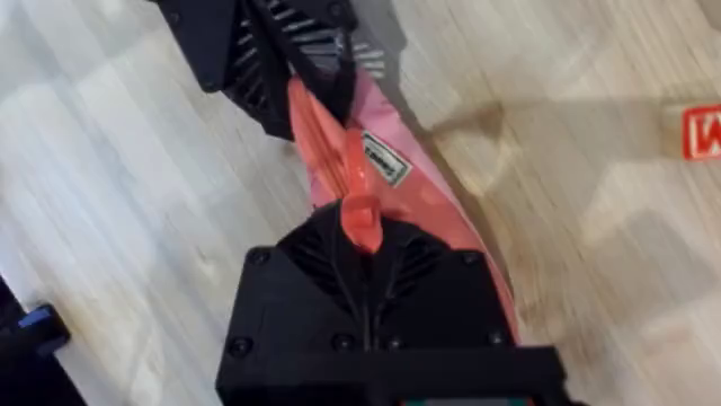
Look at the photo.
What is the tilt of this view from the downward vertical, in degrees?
21 deg
